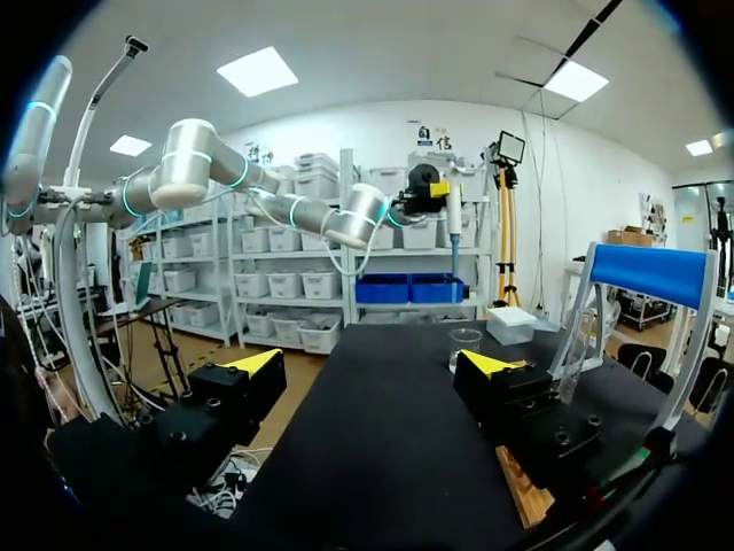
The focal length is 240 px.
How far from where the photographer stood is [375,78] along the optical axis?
1831 mm

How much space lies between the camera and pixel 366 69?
66.24 inches

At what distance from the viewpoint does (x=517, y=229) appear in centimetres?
220.9

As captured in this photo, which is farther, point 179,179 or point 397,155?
point 397,155

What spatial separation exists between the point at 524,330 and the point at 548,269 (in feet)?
7.698

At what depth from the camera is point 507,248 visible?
199.0 cm

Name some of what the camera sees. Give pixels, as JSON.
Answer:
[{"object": "beaker", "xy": [465, 342]}]

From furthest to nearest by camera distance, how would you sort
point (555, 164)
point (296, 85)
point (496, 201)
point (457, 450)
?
1. point (555, 164)
2. point (296, 85)
3. point (496, 201)
4. point (457, 450)

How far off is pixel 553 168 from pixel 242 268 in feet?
12.663

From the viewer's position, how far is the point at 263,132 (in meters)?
2.448

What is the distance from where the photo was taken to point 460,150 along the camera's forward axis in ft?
7.260

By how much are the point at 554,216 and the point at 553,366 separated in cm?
262.8

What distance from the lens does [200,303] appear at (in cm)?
246.3

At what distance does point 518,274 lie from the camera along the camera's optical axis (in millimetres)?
2253

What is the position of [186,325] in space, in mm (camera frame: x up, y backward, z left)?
(-707, -2267, 2276)

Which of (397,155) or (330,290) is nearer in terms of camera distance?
(330,290)

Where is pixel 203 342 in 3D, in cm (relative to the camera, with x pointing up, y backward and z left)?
(-83.9, -214.2, 188.7)

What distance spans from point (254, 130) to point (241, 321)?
2.333 metres
